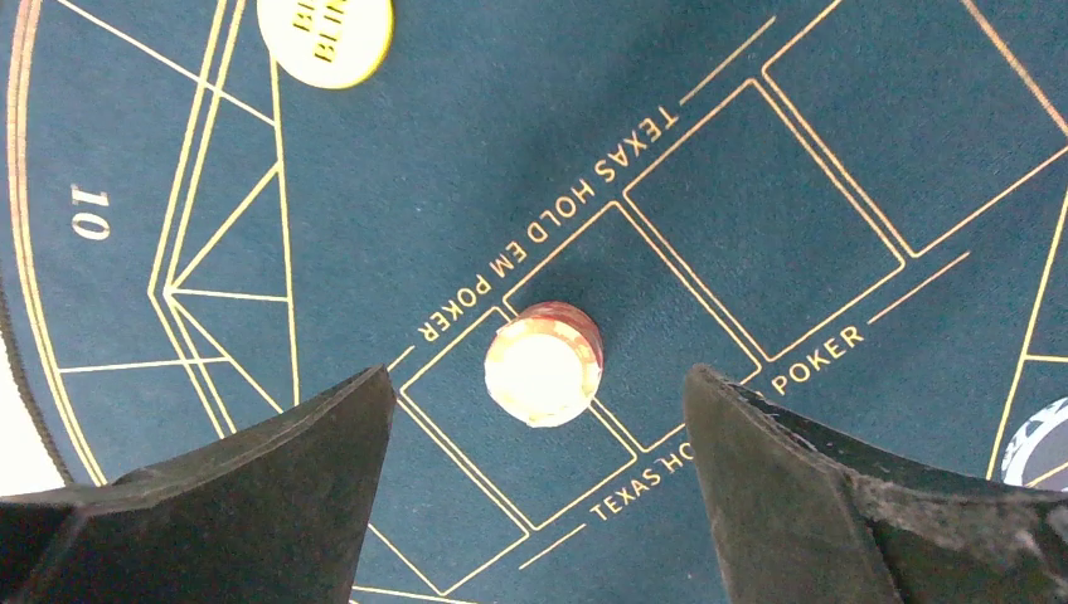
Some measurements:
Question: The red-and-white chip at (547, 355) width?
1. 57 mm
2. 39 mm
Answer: 2

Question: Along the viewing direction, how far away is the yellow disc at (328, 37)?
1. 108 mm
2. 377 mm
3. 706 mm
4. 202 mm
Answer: 4

